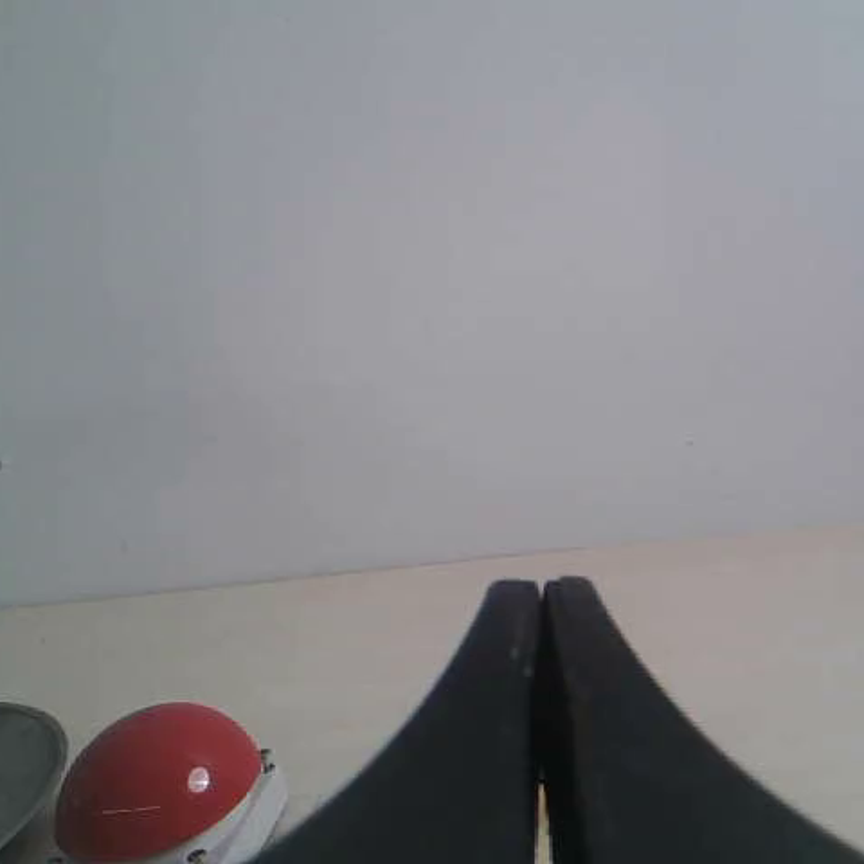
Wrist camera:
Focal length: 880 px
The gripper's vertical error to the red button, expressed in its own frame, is 23.3 cm down.
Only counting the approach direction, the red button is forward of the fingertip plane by 22.3 cm.
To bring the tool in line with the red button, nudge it left.
